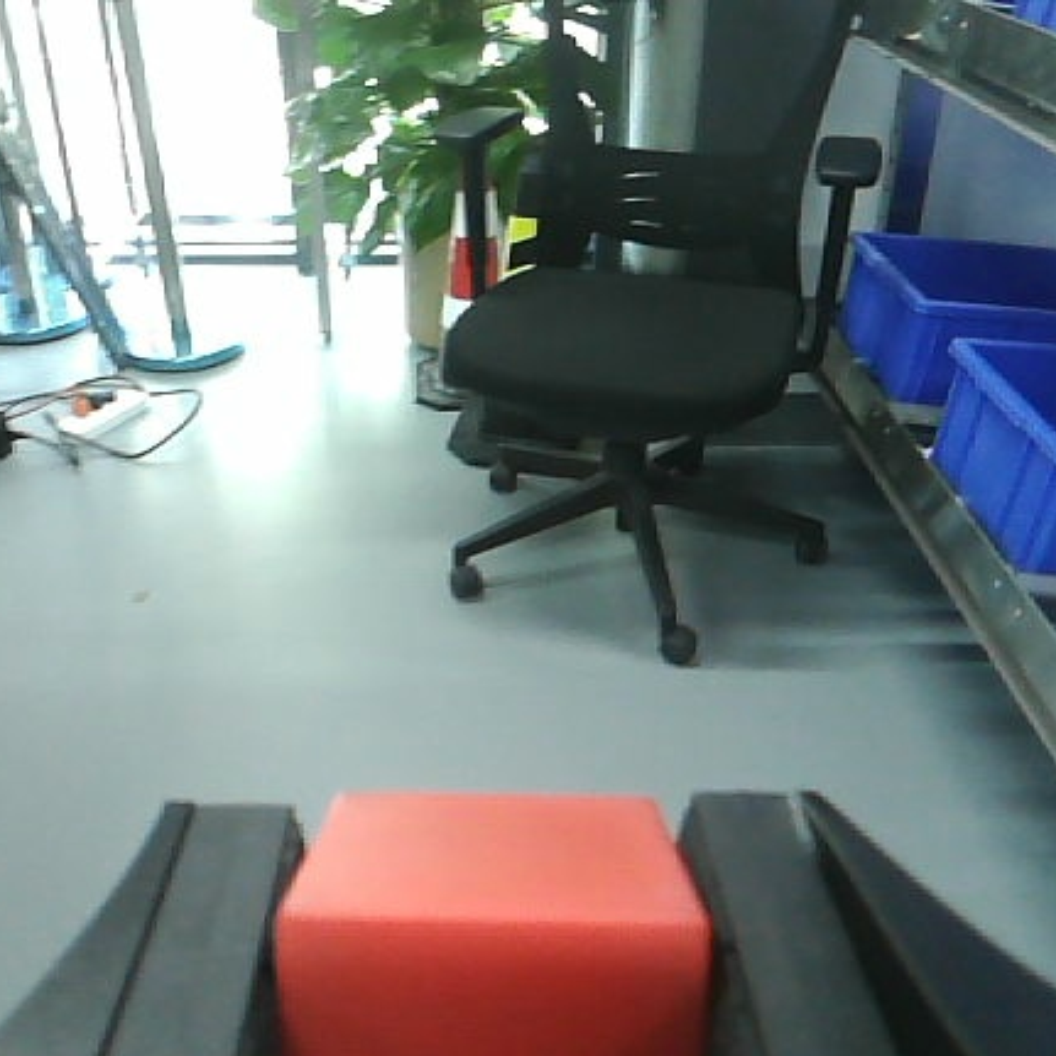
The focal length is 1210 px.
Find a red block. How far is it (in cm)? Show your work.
Pixel: (496, 956)
Opposite edges: (280, 984), (706, 984)
Apparent size = 706 − 280 = 426 px
True size ≈ 3.1 cm
Distance = focal length × true size ÷ apparent size = 1210 × 3.1 ÷ 426 = 8.8 cm
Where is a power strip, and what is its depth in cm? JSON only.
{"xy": [131, 403], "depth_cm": 259.9}
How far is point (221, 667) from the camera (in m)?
1.82
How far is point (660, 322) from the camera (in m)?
1.80
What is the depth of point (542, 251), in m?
2.10
